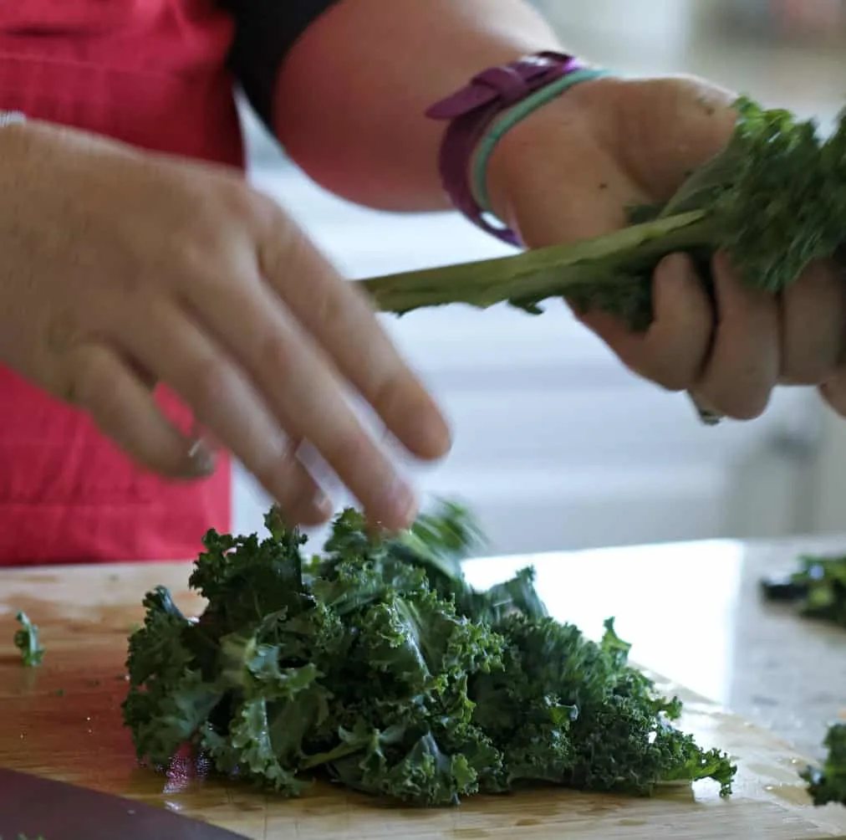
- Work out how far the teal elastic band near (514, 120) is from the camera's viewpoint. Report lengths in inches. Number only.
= 29.6
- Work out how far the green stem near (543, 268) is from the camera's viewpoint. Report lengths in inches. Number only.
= 25.2
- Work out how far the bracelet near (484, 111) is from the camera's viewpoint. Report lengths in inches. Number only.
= 30.4
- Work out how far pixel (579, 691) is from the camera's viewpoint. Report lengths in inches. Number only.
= 26.0
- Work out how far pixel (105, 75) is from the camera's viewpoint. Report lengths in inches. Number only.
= 32.3
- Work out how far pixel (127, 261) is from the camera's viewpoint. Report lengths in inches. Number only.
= 21.7
